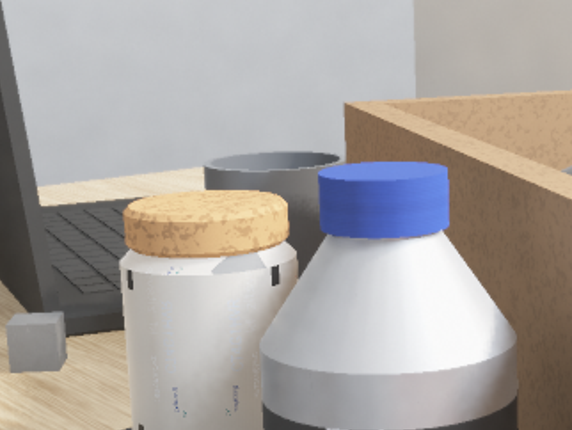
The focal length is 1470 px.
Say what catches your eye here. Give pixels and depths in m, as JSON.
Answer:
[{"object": "cube", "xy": [36, 342], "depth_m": 0.676}, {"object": "jar", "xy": [201, 324], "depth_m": 0.508}]

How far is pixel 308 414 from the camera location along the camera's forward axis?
0.33m

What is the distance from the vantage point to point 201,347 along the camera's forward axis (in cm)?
50.9

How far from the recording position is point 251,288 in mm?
510

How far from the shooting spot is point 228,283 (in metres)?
0.51

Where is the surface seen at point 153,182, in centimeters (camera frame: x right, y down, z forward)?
(-11.0, -2.7, 124.9)

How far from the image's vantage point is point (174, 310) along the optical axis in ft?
1.67

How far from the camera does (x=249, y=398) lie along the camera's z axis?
0.52 meters

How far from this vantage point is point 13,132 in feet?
2.34

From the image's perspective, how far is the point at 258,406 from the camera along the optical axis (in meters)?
0.52
